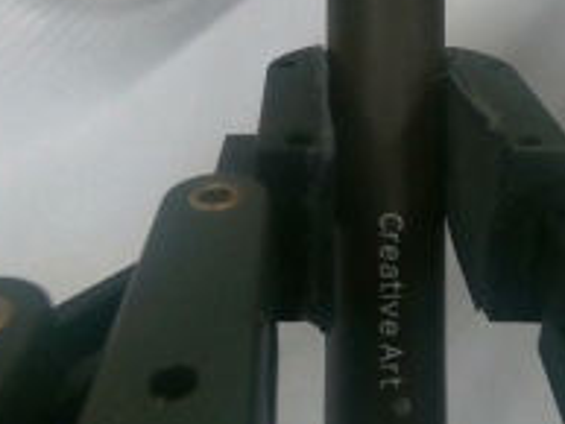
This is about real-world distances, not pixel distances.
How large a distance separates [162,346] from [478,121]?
2.03 inches

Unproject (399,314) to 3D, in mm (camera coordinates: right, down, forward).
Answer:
(17, 15, 92)

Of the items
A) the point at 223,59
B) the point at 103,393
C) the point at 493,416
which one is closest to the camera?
the point at 103,393

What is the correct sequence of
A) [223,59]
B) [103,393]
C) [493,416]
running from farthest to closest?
[223,59] > [493,416] > [103,393]

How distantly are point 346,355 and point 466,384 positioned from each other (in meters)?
0.113

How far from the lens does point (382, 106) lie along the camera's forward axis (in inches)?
3.61

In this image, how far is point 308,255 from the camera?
0.279 feet

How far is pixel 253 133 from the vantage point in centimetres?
23.9

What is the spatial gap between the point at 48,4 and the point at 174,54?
62 mm

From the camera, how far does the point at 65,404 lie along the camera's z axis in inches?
2.68

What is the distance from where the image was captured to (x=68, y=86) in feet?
0.822

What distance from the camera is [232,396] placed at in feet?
0.180

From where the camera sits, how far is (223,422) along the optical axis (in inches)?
2.07

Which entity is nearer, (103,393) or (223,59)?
(103,393)

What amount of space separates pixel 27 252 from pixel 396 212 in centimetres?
15.8

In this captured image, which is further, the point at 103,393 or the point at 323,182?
the point at 323,182

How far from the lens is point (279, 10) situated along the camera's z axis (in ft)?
0.885

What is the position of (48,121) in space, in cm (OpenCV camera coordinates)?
(-8.6, -3.4, 24.2)

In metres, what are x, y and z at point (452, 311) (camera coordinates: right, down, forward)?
(0.055, 0.032, 0.203)

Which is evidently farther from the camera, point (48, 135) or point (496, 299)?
point (48, 135)

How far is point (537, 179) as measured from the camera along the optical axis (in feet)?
0.257

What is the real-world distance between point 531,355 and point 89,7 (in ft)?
0.720

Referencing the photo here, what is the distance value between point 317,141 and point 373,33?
0.067 ft
